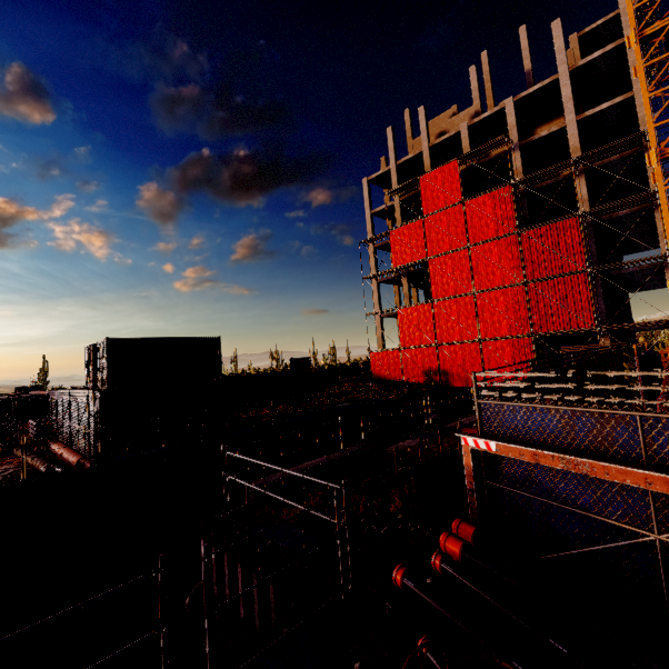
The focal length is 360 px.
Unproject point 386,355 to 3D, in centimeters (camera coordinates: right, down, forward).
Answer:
(544, 203, 3621)

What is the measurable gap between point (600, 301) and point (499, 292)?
21.8 feet

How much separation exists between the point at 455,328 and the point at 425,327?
297 cm

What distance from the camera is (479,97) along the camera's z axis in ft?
115

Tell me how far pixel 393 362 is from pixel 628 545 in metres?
32.1

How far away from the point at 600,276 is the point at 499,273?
6.66m

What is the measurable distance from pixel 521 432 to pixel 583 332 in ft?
88.0

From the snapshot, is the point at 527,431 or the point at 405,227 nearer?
the point at 527,431

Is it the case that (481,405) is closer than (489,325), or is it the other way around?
(481,405)

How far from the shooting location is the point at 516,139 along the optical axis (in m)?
28.9

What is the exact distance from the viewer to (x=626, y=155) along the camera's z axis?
24041 millimetres

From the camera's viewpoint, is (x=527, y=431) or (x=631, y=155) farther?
(x=631, y=155)

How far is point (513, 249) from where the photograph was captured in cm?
2727

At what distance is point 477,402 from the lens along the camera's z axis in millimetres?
5103

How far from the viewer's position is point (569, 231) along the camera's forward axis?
80.8 feet

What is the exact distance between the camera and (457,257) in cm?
3061

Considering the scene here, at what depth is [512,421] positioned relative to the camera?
4.71 meters

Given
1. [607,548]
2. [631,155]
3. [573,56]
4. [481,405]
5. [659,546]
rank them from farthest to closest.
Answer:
1. [573,56]
2. [631,155]
3. [481,405]
4. [607,548]
5. [659,546]

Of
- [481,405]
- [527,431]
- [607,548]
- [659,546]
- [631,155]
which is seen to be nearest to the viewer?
[659,546]

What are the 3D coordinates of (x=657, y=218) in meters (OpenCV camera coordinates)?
(21.23, -7.63, 22.75)

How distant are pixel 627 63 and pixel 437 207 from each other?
54.4ft

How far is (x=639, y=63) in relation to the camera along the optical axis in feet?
44.5

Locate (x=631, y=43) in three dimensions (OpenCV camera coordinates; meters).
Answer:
(11.94, -11.63, 13.76)
